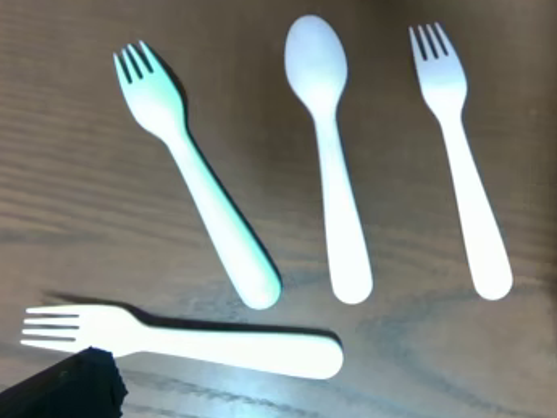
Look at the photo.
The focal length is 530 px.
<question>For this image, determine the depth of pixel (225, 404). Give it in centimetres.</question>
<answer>Pixel (225, 404) sits about 28.9 cm away.</answer>
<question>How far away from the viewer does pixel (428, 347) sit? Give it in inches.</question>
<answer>11.1 in from the camera.</answer>
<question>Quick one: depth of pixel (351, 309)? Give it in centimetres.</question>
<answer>Pixel (351, 309) sits about 28.6 cm away.</answer>
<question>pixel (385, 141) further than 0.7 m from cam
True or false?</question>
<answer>False</answer>
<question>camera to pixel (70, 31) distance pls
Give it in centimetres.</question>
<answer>Close to 29.9 cm.</answer>
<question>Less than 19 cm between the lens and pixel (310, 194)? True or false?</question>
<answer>False</answer>
